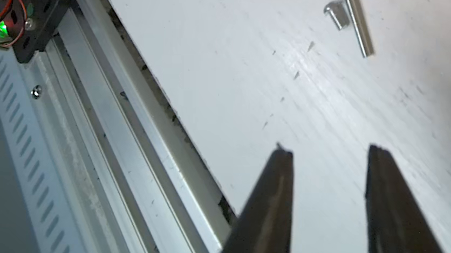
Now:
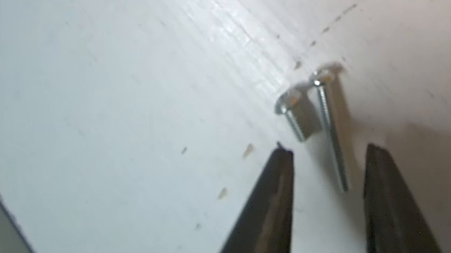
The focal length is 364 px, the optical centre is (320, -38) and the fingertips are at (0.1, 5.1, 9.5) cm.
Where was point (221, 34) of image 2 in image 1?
out of view
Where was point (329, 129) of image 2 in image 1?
[355, 21]
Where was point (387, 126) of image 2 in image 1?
[390, 15]
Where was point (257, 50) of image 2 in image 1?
out of view
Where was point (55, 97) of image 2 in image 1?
[202, 34]
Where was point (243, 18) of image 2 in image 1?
out of view
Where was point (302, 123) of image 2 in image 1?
[339, 18]
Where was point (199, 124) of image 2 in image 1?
[282, 35]
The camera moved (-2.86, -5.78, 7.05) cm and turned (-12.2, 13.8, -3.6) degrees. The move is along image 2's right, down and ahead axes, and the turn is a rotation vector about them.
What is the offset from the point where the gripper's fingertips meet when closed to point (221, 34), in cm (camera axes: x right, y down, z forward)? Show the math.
Match in image 1: out of view, so can't triangulate
Estimated depth ≈ 11.9 cm
Right of the camera ≈ -3.2 cm
Down from the camera ≈ 2.2 cm
Offset = (right, down, depth) − fingertips = (-3.2, 2.2, 11.9) − (0.1, 5.1, 9.5) = (-3.3, -2.9, 2.4) cm
Between the fingers? no
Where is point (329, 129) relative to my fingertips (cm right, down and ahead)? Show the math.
Match in image 1: (355, 21)
Lens distortion: small
With the camera's turn undone = (355, 21) rotated by (12.2, -13.8, 3.6) degrees = (265, -58)
Shift in y = -58 − 129 = -187 px
Pixels from centre = -58 − (-38) = -20 px
Depth = (focal length × move down − pixels from centre × move ahead) ÷ shift = (364 × (-5.78) − (-20) × 7.05) ÷ (-187) = (-2103.92 − (-141)) ÷ (-187) = -1962.92 ÷ (-187) = 10.5 cm
Right of the camera ≈ 0.3 cm
Down from the camera ≈ 4.5 cm
Offset = (right, down, depth) − fingertips = (0.3, 4.5, 10.5) − (0.1, 5.1, 9.5) = (0.2, -0.6, 1.0) cm
Between the fingers? maybe
